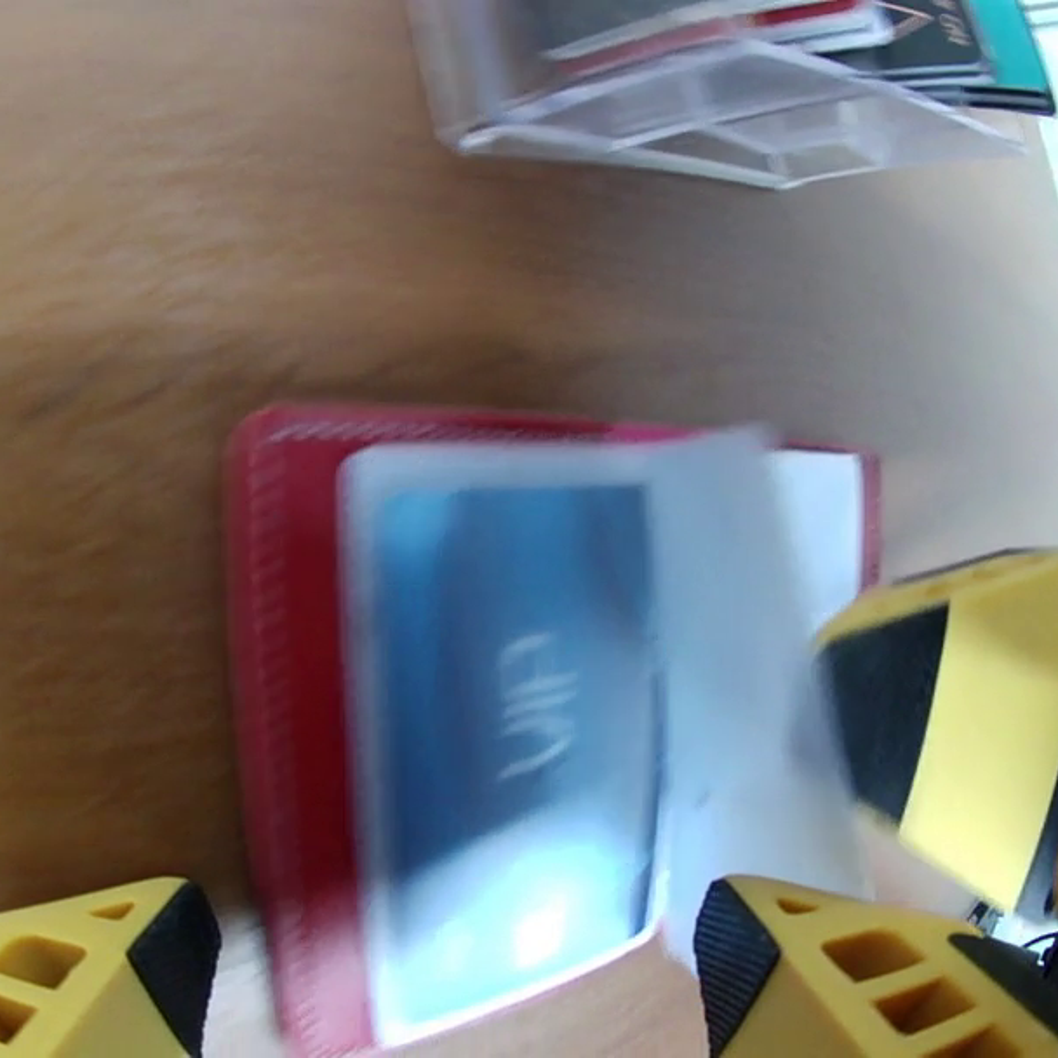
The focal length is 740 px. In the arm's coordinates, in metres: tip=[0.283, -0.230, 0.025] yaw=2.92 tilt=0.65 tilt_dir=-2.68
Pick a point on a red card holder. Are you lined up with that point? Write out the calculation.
Red card holder: at (294, 698)
Where the gripper would land if it went straight down: (439, 870)
Gap right in the image ~ -0.020 m
Gap up in the image ~ 0.029 m
Image right, in the arm's axes = (cos(yaw), sin(yaw)) = (cos(2.92), sin(2.92)) = (-0.976, 0.220)
Image up, in the arm's axes = (-sin(yaw), cos(yaw)) = (-0.220, -0.976)
Move = gap right * image right + gap up * image up = -0.020 * (-0.976, 0.220) + 0.029 * (-0.220, -0.976) = (0.013, -0.033) m
Target = tip + move = (0.283, -0.230) + (0.013, -0.033) = (0.296, -0.263) m
Length of the move = sqrt(0.013**2 + (-0.033)**2) = 0.035 m
Lined up (within 0.02 m)? 0.035 >= 0.02, so no
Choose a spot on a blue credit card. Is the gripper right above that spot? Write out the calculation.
Blue credit card: at (515, 698)
Where the gripper would land if it went straight down: (439, 870)
Gap right in the image ~ 0.013 m
Gap up in the image ~ 0.025 m
Image right, in the arm's axes = (cos(yaw), sin(yaw)) = (cos(2.92), sin(2.92)) = (-0.976, 0.220)
Image up, in the arm's axes = (-sin(yaw), cos(yaw)) = (-0.220, -0.976)
Move = gap right * image right + gap up * image up = 0.013 * (-0.976, 0.220) + 0.025 * (-0.220, -0.976) = (-0.018, -0.022) m
Target = tip + move = (0.283, -0.230) + (-0.018, -0.022) = (0.265, -0.252) m
Length of the move = sqrt((-0.018)**2 + (-0.022)**2) = 0.028 m
Lined up (within 0.02 m)? 0.028 >= 0.02, so no
